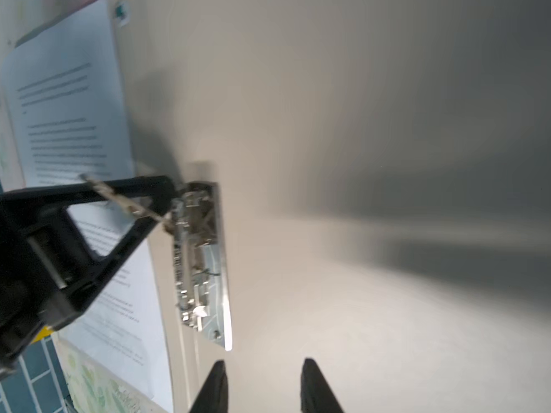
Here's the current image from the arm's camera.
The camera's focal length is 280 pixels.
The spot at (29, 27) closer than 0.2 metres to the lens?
no
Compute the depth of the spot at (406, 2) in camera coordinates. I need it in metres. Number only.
0.089
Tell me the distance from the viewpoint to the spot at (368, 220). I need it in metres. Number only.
0.111
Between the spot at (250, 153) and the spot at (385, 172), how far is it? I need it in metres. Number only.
0.062
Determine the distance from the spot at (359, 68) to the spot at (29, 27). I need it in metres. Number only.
0.316
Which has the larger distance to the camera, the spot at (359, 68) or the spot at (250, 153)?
spot at (250, 153)
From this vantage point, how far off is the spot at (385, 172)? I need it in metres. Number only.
0.103
